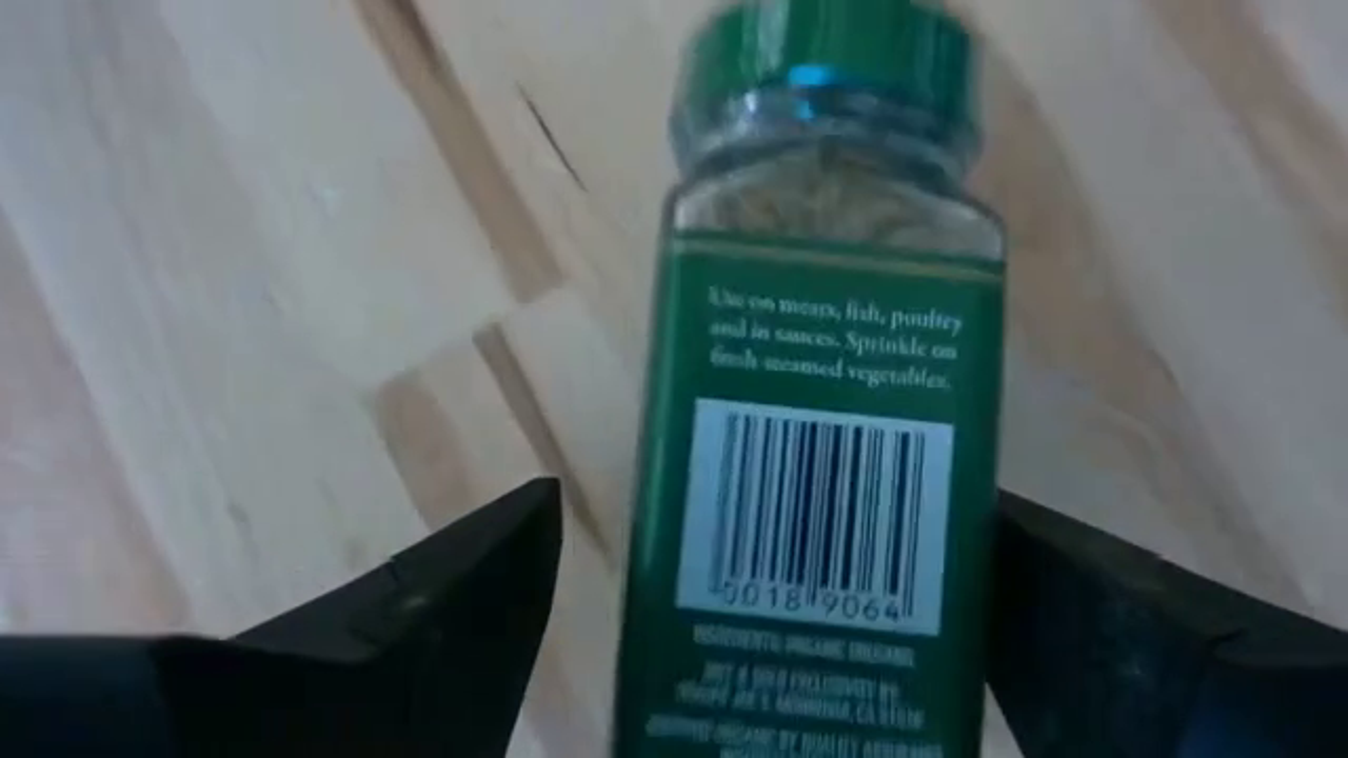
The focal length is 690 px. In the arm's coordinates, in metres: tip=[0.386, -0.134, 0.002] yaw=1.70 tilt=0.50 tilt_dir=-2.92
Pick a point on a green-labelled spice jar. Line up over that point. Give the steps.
Green-labelled spice jar: at (811, 527)
Spot straight below the gripper: (741, 504)
Gap right in the picture: about 0.007 m
Gap up in the picture: about -0.002 m
Picture right, in the arm's axes = (cos(yaw), sin(yaw)) = (cos(1.70), sin(1.70)) = (-0.129, 0.992)
Picture up, in the arm's axes = (-sin(yaw), cos(yaw)) = (-0.992, -0.129)
Move = gap right * picture right + gap up * picture up = 0.007 * (-0.129, 0.992) + (-0.002) * (-0.992, -0.129) = (0.001, 0.007) m
Target = tip + move = (0.386, -0.134) + (0.001, 0.007) = (0.387, -0.127) m
Distance to move = sqrt(0.001^2 + 0.007^2) = 0.007 m
Lined up already (within 0.02 m)? 0.007 < 0.02, so yes
